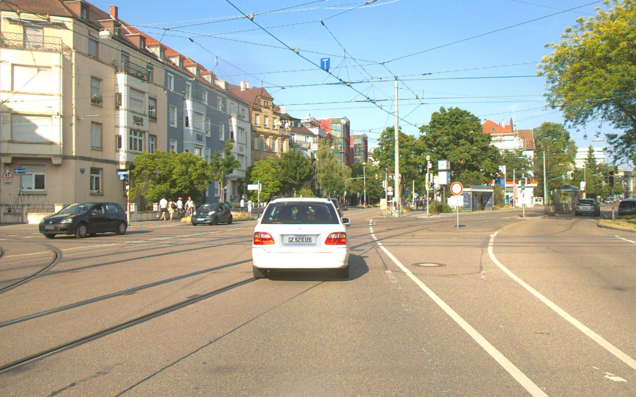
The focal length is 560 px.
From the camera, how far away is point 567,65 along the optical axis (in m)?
33.6

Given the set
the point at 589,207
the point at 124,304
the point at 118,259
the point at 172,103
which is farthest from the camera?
the point at 172,103

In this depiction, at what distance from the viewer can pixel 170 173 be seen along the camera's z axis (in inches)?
1814

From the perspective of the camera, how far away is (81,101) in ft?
137

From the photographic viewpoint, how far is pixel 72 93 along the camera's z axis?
41.2m

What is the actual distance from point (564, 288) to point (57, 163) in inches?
1507

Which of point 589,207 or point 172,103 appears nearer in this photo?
point 589,207

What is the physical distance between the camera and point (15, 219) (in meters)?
37.3

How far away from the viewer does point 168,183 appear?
46.3 meters

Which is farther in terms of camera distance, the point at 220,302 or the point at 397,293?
the point at 397,293

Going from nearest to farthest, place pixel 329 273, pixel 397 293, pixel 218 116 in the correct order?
pixel 397 293 < pixel 329 273 < pixel 218 116

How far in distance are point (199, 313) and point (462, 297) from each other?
13.1 ft

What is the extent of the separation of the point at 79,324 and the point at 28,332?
0.54 meters

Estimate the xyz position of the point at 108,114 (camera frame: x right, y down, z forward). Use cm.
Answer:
(-1694, -652, 4548)

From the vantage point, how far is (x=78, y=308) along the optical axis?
303 inches

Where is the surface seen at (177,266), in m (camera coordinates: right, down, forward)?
(-3.17, 1.45, 12.66)

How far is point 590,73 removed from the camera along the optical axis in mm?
31069

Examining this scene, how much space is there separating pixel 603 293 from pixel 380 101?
1466cm

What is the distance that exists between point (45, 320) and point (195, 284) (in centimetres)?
315

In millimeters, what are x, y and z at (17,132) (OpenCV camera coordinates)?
(-20928, -4411, 39166)

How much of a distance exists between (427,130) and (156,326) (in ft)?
241

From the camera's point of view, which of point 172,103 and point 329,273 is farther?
point 172,103

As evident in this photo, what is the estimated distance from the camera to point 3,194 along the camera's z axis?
130 ft
